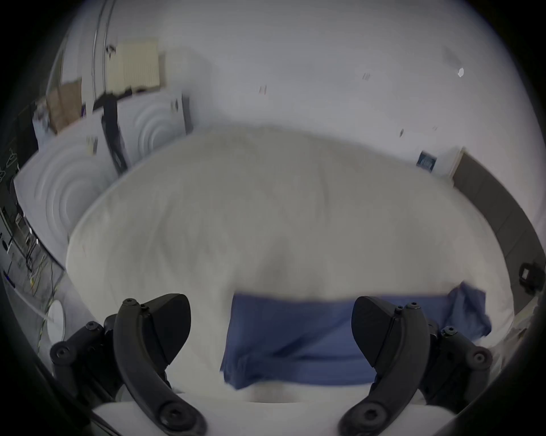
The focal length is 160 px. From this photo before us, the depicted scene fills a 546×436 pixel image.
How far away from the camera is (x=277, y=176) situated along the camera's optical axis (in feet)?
1.583

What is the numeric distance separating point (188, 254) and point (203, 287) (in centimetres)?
7.7

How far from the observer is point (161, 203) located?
0.375 meters

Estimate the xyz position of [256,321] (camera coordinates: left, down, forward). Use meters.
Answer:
(0.025, 0.152, 0.208)

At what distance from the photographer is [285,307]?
228 millimetres

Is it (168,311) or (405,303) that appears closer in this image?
(168,311)

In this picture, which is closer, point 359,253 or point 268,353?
point 268,353

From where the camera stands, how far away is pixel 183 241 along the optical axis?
300 mm

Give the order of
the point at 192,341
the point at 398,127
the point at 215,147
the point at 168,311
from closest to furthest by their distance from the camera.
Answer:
the point at 168,311, the point at 192,341, the point at 215,147, the point at 398,127

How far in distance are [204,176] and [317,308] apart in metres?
0.464

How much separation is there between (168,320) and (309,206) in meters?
0.371

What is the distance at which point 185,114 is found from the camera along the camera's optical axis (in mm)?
1051

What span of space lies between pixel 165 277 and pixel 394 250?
0.489 metres

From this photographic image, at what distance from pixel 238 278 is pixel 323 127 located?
1056 millimetres

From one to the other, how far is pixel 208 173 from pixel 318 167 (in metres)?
0.379

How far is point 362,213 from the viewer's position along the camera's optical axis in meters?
0.389

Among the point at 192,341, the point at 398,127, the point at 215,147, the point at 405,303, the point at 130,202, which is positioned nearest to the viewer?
the point at 192,341

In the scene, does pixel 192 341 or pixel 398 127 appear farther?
pixel 398 127

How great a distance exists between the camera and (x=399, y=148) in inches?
33.28

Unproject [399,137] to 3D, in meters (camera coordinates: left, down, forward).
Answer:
(-0.866, -0.562, 0.801)

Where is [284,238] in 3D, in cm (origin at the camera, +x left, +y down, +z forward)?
(-2.3, 3.8, 32.3)

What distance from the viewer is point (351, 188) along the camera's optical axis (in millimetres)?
472

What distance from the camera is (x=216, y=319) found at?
0.679ft
